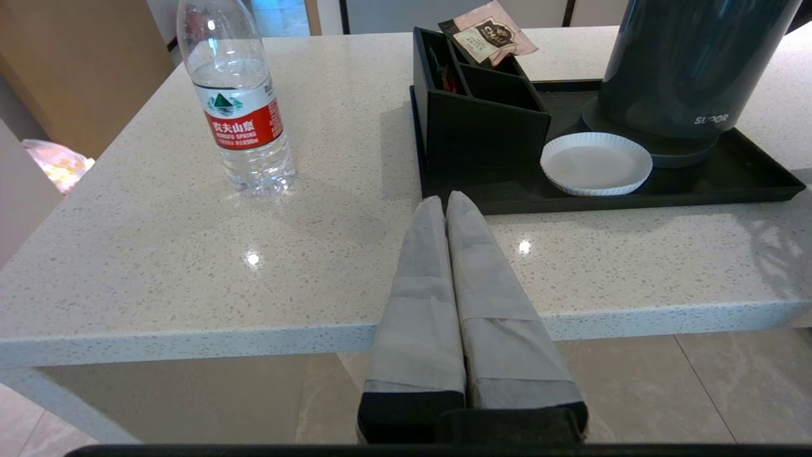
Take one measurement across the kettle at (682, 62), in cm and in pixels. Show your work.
Physical size ≈ 13.4 cm
Endpoints: (618, 31), (750, 95)
Size in the image = √((750 - 618)² + (95 - 31)²) = 147 px
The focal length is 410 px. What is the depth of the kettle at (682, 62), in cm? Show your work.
Depth = focal length × physical size / size in the image = 410 × 13.4 / 147 = 37.4 cm
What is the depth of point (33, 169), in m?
1.281
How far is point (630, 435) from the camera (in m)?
1.079
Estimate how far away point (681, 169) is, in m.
0.423
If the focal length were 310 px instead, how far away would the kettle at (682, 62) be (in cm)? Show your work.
Depth = focal length × physical size / size in the image = 310 × 13.4 / 147 = 28.3 cm
